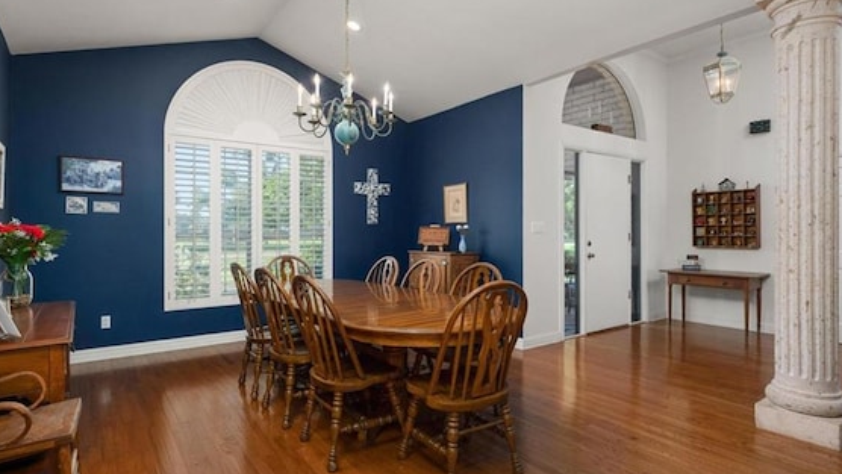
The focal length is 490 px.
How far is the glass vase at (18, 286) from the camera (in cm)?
307.6
